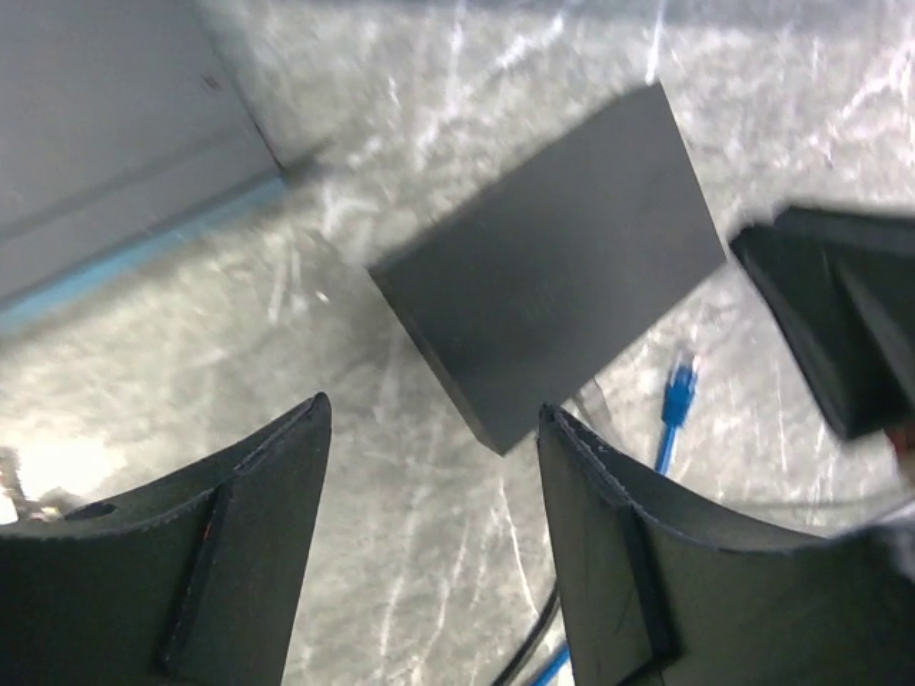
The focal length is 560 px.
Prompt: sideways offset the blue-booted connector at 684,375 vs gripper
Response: right: 5.2 inches

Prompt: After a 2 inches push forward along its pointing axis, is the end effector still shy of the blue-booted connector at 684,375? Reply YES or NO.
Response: YES

